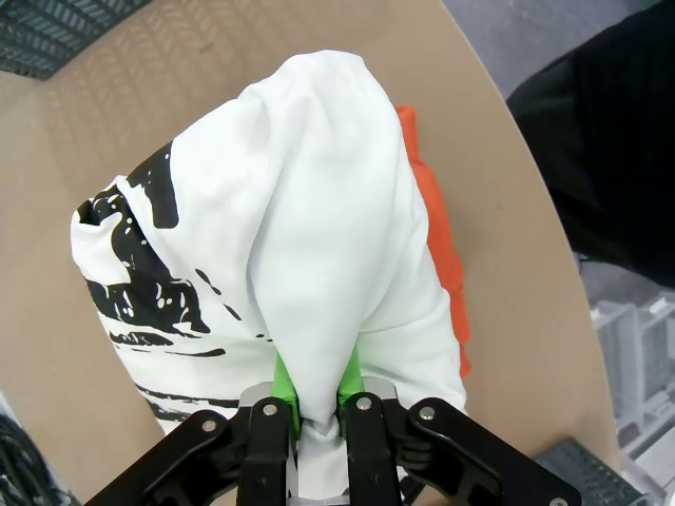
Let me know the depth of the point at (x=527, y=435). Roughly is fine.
about 31 centimetres
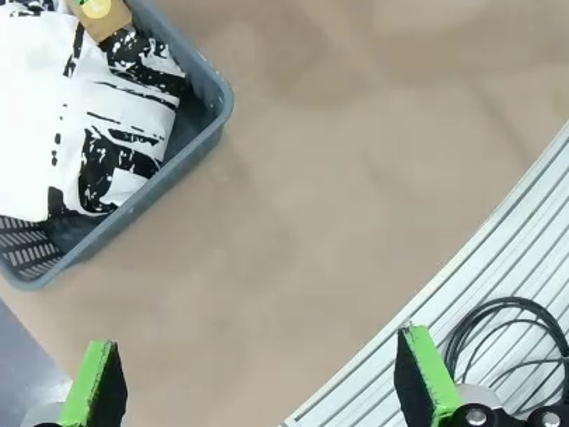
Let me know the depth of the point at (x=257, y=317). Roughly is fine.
about 48 centimetres
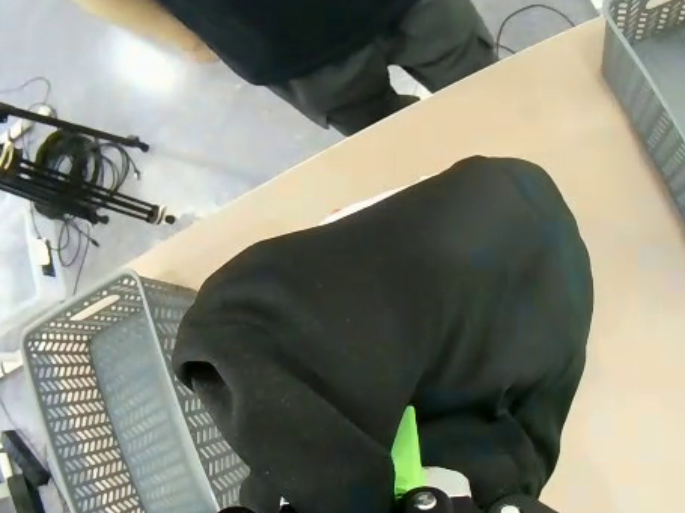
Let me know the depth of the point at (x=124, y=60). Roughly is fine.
about 193 centimetres
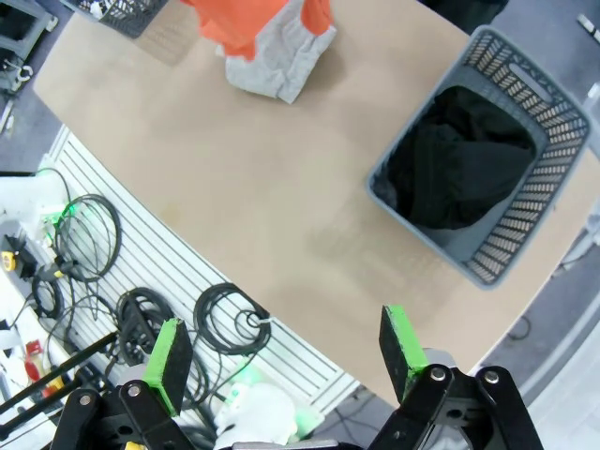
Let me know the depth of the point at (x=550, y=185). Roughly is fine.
about 38 centimetres
